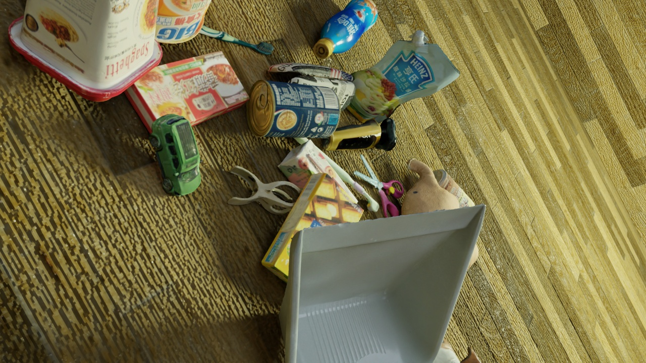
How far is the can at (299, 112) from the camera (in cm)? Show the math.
Endpoints: (246, 106), (339, 115)
Real span ≈ 12.9 cm
Span in the image = √((339 - 246)² + (115 - 106)²) = 93 px
Focal length ≈ 460 px
Distance from the camera = focal length · real span / span in the image = 460 · 12.9 / 93 = 63.8 cm
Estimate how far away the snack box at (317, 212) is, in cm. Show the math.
Endpoints: (343, 187), (274, 274)
Real span ≈ 14.2 cm
Span in the image = √((343 - 274)² + (274 - 187)²) = 111 px
Distance from the camera = focal length · real span / span in the image = 460 · 14.2 / 111 = 58.8 cm
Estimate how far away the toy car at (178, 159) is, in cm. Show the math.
Endpoints: (165, 114), (188, 193)
Real span ≈ 9.0 cm
Span in the image = √((188 - 165)² + (193 - 114)²) = 82 px
Distance from the camera = focal length · real span / span in the image = 460 · 9.0 / 82 = 50.5 cm
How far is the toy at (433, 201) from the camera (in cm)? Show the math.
Endpoints: (410, 159), (468, 269)
Real span ≈ 21.8 cm
Span in the image = √((468 - 410)² + (269 - 159)²) = 124 px
Distance from the camera = focal length · real span / span in the image = 460 · 21.8 / 124 = 80.9 cm
